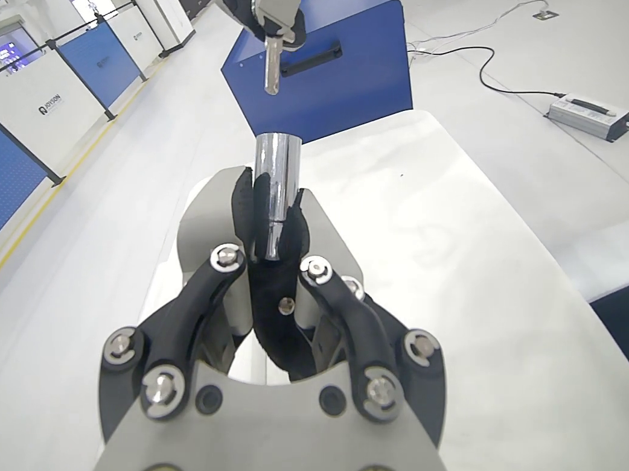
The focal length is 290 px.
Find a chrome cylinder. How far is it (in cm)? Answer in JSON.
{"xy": [276, 159], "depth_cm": 11.5}
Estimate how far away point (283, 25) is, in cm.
14.9
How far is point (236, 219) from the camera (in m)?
0.100
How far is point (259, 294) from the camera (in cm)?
10.9
